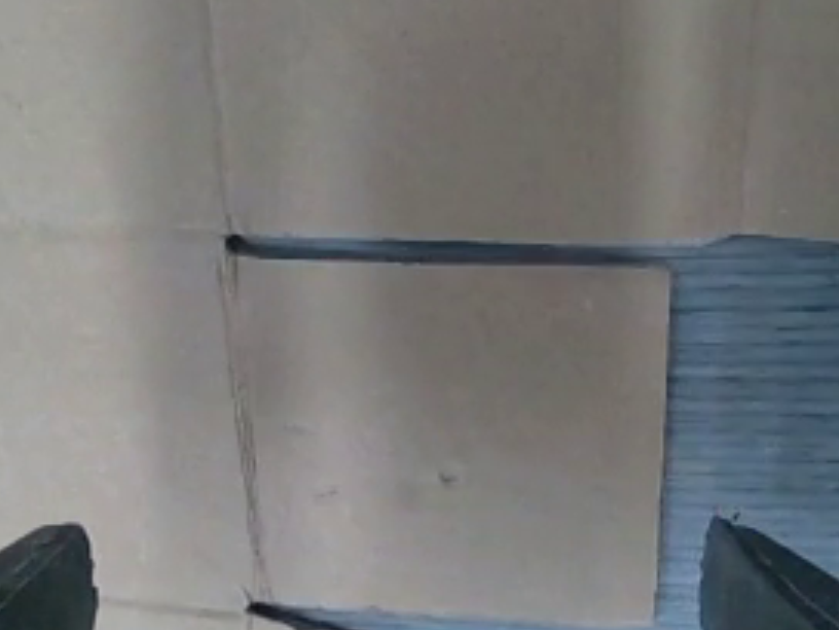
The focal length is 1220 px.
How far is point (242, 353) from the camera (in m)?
0.168
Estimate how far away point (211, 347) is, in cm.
16.9
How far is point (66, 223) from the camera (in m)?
0.167
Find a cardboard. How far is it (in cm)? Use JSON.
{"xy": [458, 424], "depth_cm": 16.5}
